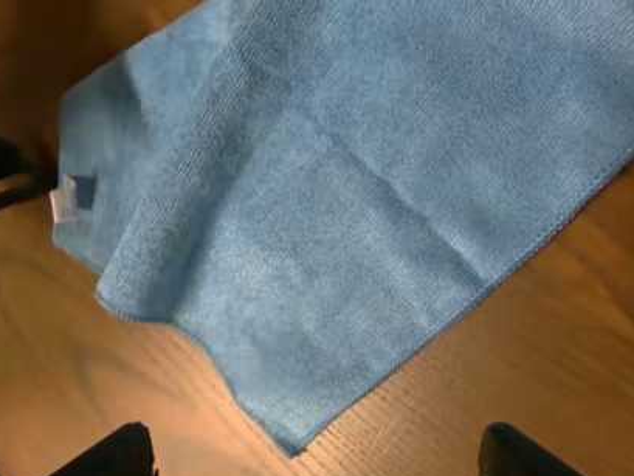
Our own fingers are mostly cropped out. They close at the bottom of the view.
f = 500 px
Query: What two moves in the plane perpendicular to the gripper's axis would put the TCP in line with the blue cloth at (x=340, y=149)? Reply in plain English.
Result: In gripper coordinates, pointing the fingers straight at the blue cloth at (x=340, y=149) calls for a shift of 0.013 m to the right and 0.026 m up.
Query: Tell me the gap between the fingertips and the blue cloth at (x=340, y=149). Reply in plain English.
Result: The blue cloth at (x=340, y=149) sits 0.177 m from the gripper's fingertips.
